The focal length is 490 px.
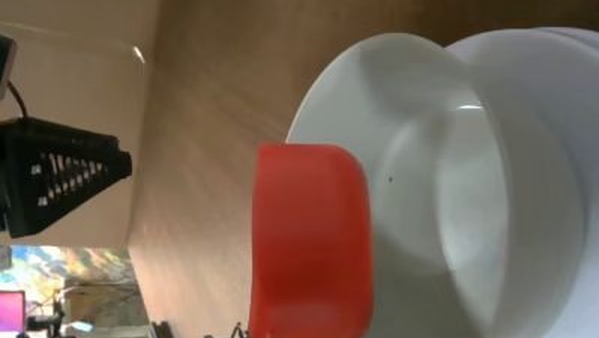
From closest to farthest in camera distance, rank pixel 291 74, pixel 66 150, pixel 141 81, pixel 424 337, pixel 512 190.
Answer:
1. pixel 512 190
2. pixel 424 337
3. pixel 66 150
4. pixel 291 74
5. pixel 141 81

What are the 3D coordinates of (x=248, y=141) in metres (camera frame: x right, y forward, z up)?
(-0.049, 0.463, 0.025)

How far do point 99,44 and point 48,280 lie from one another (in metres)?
1.93

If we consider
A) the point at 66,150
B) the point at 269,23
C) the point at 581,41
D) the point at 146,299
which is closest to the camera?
the point at 581,41

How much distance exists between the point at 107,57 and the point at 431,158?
80.0 cm

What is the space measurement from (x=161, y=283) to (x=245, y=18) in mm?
419

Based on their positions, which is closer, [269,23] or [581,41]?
[581,41]

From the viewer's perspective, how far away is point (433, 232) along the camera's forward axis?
0.19m

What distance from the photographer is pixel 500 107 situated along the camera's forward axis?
12.8 cm

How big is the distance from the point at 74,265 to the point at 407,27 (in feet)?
8.19

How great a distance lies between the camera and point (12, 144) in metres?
0.29

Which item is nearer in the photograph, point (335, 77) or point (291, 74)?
point (335, 77)

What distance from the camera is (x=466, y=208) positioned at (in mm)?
180

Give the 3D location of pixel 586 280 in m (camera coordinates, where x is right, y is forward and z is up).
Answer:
(0.080, 0.141, -0.031)

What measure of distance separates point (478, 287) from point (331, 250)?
0.08 meters

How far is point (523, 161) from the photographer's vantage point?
0.400ft

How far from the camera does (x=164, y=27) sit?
2.677ft

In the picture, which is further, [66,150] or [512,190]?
[66,150]

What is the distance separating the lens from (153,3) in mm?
860

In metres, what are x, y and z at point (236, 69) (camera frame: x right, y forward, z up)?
(-0.066, 0.507, 0.102)

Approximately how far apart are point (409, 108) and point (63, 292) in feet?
8.42

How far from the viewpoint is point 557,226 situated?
130 mm

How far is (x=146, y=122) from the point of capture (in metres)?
0.90
